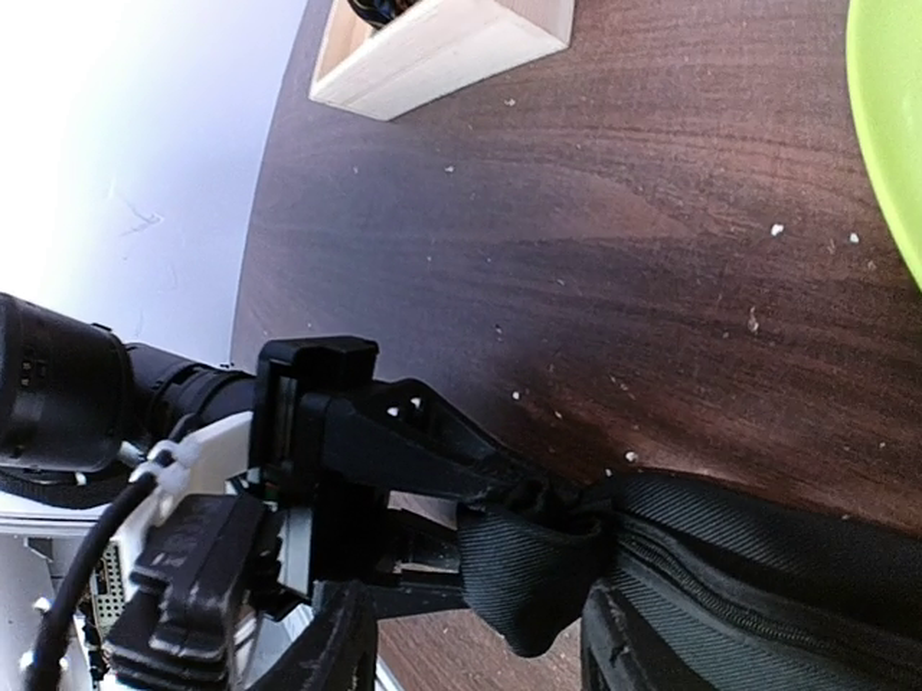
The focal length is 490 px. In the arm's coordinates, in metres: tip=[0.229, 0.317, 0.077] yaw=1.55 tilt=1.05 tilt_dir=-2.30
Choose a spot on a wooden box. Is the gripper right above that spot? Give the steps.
Wooden box: at (442, 46)
Spot straight below the gripper: (476, 604)
Error right in the picture: about -0.051 m
Error up in the picture: about 0.196 m
Picture right, in the arm's axes = (cos(yaw), sin(yaw)) = (cos(1.55), sin(1.55)) = (0.021, 1.000)
Picture up, in the arm's axes = (-sin(yaw), cos(yaw)) = (-1.000, 0.021)
Move = error right * picture right + error up * picture up = -0.051 * (0.021, 1.000) + 0.196 * (-1.000, 0.021) = (-0.197, -0.047) m
New position = tip + move = (0.229, 0.317) + (-0.197, -0.047) = (0.032, 0.270) m
Length of the move = sqrt((-0.197)^2 + (-0.047)^2) = 0.203 m
Lined up (within 0.02 m)? 0.203 >= 0.02, so no
